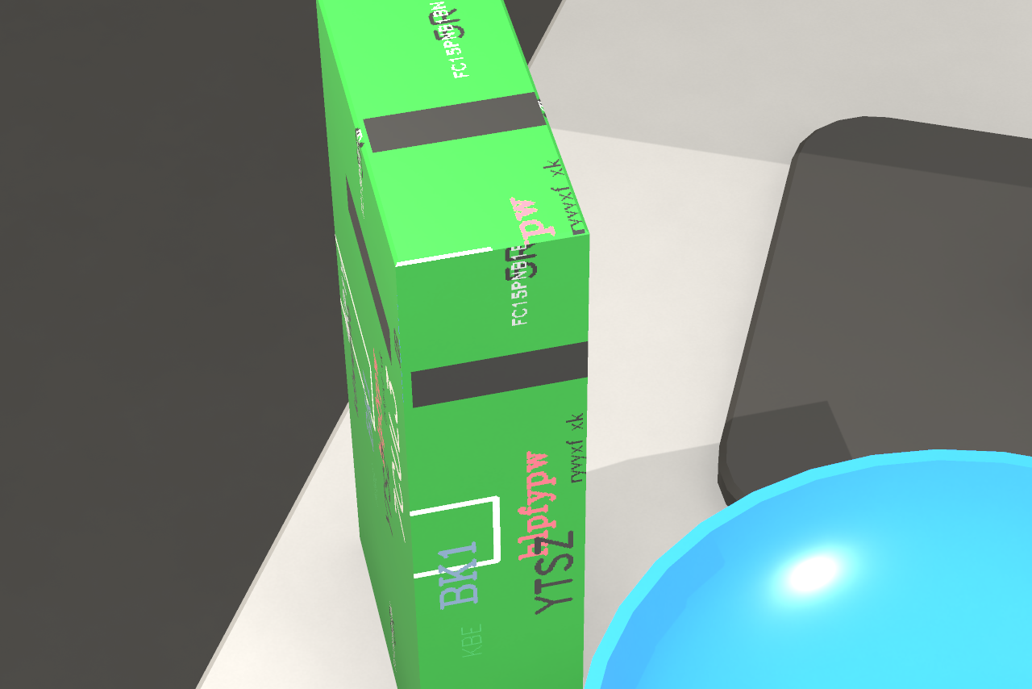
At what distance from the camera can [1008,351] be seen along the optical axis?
0.725 metres

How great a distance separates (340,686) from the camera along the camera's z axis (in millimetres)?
659

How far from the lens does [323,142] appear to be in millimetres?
1957

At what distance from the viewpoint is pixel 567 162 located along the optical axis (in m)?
0.796

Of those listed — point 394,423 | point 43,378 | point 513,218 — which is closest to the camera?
point 513,218

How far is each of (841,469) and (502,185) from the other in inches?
3.54

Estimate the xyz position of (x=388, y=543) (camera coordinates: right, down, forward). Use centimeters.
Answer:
(-3.0, 4.7, 61.4)

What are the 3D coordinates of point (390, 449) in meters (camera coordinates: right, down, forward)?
(-0.027, 0.023, 0.570)

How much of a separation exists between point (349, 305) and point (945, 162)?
24.5 centimetres

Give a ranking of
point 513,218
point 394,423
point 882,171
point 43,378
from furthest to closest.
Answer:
point 43,378, point 882,171, point 394,423, point 513,218

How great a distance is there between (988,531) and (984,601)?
0.56 inches

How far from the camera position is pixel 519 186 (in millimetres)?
514

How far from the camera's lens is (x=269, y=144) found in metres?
1.956

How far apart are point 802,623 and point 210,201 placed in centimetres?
142.5

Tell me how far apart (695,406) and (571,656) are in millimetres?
140

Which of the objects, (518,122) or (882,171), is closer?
(518,122)

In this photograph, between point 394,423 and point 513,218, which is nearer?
point 513,218

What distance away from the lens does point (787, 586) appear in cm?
52.6

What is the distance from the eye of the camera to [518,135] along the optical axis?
0.525m

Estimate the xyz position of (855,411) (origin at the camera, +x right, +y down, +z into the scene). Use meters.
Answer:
(0.093, 0.018, 0.709)

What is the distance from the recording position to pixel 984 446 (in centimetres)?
70.0

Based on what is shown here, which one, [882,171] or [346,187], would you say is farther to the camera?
[882,171]

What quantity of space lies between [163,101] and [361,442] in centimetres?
139.1
